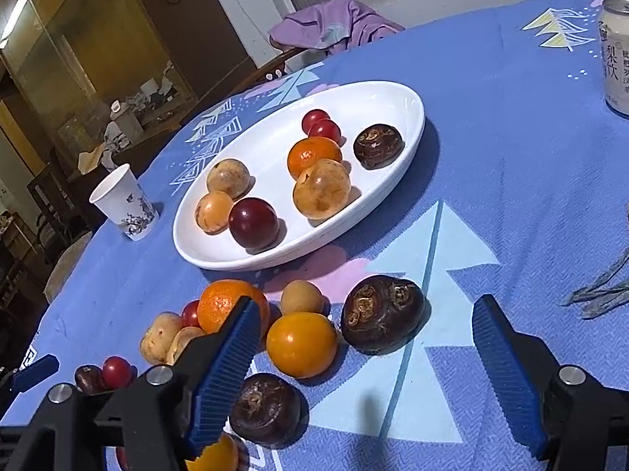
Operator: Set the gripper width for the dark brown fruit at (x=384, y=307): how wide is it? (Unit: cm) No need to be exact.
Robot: about 5 cm
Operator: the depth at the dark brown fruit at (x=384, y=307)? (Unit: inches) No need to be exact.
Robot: about 7 in
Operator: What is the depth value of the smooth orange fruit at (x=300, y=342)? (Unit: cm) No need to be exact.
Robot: about 18 cm
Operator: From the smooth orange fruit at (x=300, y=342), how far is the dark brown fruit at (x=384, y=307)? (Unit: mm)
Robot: about 47 mm
